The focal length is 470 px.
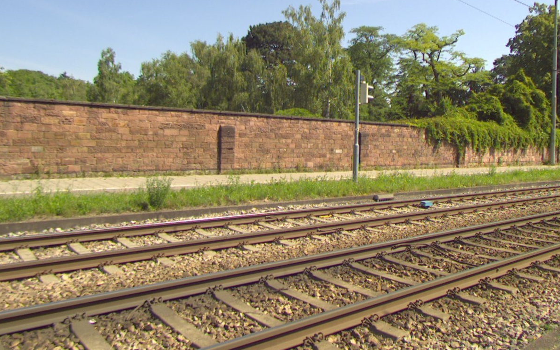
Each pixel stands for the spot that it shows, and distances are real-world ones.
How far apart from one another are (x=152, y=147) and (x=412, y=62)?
3834 cm

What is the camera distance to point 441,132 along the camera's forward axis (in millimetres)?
23482

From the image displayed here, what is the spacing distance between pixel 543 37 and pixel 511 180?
37.4 m

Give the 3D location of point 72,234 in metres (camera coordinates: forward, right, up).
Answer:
(6.90, -2.96, -0.81)

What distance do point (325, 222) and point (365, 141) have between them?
11.9m

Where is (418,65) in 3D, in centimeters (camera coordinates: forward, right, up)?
(4814, 1455, 1102)

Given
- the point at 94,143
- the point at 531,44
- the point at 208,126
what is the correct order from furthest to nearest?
1. the point at 531,44
2. the point at 208,126
3. the point at 94,143

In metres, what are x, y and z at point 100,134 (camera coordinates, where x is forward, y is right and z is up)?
(13.62, -5.13, 1.13)

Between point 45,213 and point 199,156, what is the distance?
8.08 m

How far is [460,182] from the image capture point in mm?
14877

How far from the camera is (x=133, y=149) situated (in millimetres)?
14220

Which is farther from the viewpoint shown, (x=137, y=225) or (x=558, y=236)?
(x=558, y=236)

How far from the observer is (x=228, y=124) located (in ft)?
52.9

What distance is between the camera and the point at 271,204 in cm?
1004

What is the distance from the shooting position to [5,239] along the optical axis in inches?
252

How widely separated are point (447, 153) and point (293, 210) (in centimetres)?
1731

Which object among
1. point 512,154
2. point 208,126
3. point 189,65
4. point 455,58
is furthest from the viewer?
point 189,65

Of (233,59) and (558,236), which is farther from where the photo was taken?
(233,59)

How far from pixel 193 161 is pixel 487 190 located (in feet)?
32.4

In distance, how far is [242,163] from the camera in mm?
16572

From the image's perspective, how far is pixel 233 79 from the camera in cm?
4726

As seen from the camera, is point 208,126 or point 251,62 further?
point 251,62

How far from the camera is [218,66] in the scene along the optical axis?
163ft
